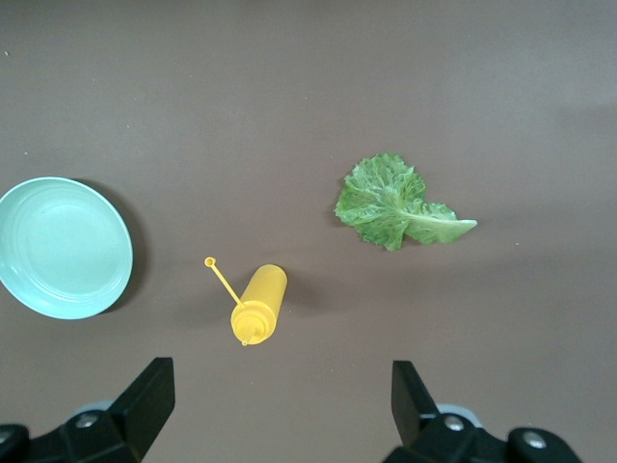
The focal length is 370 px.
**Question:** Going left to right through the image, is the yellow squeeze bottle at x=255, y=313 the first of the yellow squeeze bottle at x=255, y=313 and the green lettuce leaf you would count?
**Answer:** yes

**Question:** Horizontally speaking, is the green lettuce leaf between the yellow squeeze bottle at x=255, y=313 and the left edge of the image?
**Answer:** no

